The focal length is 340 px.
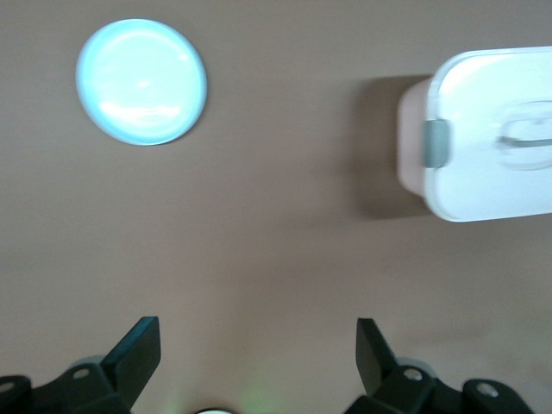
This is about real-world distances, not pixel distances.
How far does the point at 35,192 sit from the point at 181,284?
283 mm

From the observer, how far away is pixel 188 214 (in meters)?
0.59

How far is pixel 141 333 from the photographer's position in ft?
0.43

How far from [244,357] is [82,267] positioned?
0.35m

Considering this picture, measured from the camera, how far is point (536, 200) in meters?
0.51

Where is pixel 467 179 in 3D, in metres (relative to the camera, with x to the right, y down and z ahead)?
(0.270, -0.044, 0.477)

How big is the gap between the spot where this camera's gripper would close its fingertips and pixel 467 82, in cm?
45.2

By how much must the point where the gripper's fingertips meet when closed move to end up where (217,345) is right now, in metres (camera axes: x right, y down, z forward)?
(-0.109, 0.201, 0.486)

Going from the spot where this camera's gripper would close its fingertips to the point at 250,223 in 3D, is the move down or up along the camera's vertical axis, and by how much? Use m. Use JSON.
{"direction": "up", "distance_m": 0.039}

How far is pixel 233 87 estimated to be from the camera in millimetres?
550

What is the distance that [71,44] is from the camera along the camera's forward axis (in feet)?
1.65

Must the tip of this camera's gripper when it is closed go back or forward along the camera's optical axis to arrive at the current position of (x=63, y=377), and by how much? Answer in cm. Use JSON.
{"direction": "back", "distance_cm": 6.0}

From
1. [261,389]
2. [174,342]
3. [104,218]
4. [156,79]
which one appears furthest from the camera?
[261,389]

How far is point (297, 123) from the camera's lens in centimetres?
57.9

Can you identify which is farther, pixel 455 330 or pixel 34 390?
pixel 455 330

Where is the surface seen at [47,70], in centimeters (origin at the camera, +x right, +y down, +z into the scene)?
(-35.3, -21.5, 50.7)

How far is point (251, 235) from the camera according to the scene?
24.05 inches

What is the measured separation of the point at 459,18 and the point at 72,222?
2.476 feet

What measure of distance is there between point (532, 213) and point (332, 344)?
0.43m

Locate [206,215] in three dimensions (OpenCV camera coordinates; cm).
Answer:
(-12.7, 0.8, 59.1)

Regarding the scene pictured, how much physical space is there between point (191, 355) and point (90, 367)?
23.50 inches

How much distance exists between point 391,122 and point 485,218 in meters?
0.23

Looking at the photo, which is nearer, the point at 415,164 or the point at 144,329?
the point at 144,329

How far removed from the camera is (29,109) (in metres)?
0.51

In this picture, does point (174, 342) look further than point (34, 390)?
Yes

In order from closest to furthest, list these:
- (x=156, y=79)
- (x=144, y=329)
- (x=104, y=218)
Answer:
(x=144, y=329) < (x=156, y=79) < (x=104, y=218)

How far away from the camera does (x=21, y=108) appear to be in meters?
0.51
